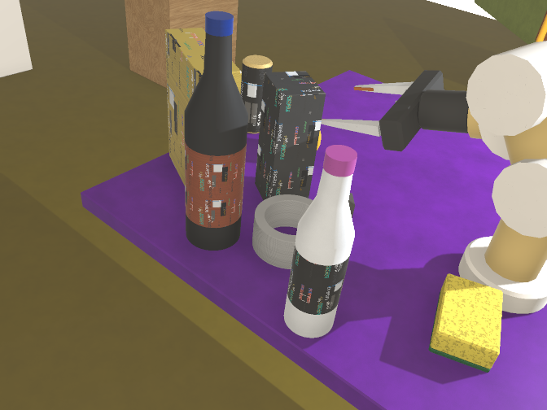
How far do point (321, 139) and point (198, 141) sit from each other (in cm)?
41.3

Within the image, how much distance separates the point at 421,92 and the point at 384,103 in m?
0.396

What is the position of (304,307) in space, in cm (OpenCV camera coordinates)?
(3.5, 11.2, 56.6)

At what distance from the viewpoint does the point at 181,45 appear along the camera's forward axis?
70.3 centimetres

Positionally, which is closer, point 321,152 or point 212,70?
point 212,70

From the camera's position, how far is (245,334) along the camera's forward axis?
156.3cm

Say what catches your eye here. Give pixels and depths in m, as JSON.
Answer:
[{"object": "sponge", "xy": [467, 323], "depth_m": 0.586}, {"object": "box", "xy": [288, 133], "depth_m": 0.702}, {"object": "bottle", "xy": [215, 144], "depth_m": 0.597}]

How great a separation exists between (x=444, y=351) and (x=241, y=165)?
1.058 feet

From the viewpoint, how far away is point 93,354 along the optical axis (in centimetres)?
146.0

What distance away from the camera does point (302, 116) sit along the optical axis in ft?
2.271

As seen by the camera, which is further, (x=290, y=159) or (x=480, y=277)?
(x=290, y=159)

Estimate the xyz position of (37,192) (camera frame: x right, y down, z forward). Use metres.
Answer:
(-0.924, -0.050, 2.023)

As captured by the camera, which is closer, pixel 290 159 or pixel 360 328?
pixel 360 328

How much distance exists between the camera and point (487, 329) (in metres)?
0.582

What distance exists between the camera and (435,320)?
2.015 ft

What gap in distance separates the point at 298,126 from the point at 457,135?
1.558 ft

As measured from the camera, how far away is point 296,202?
0.725 meters

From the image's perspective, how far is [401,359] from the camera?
0.580m
